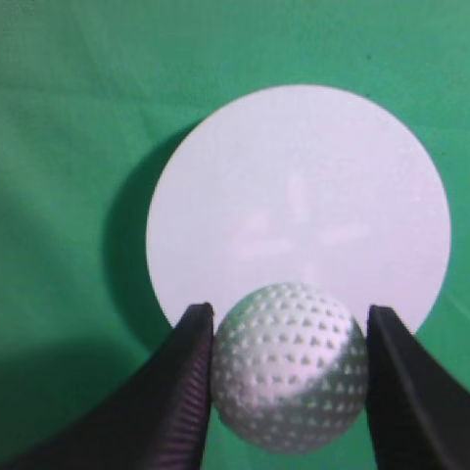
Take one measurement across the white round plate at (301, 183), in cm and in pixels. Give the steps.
Actual span ≈ 11.8 cm
Edge pixels: (152, 201), (448, 211)
Span in the image = √((448 - 152)² + (211 - 201)²) = 296 px
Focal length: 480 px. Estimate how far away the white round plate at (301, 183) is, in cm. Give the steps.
Distance from the camera = focal length · actual span / span in the image = 480 · 11.8 / 296 = 19.1 cm
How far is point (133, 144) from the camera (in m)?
0.199
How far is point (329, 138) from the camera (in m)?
0.191
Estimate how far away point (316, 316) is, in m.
0.104
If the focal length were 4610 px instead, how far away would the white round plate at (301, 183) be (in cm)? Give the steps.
Distance from the camera = focal length · actual span / span in the image = 4610 · 11.8 / 296 = 183.8 cm
